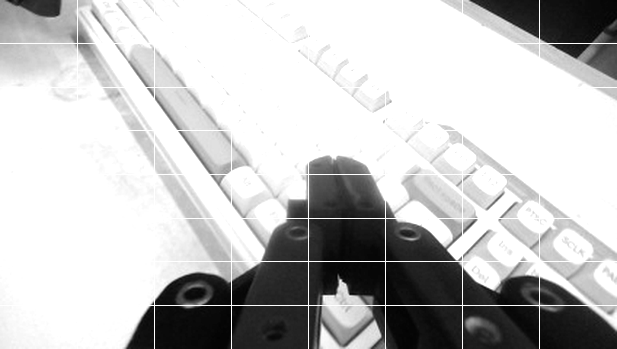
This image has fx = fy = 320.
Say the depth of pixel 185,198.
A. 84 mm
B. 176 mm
B
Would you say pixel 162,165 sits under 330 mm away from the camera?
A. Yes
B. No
A
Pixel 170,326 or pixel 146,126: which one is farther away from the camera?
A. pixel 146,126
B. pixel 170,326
A
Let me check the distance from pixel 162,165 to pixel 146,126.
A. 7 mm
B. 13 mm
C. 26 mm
C
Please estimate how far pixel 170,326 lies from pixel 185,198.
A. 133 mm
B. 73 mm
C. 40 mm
A
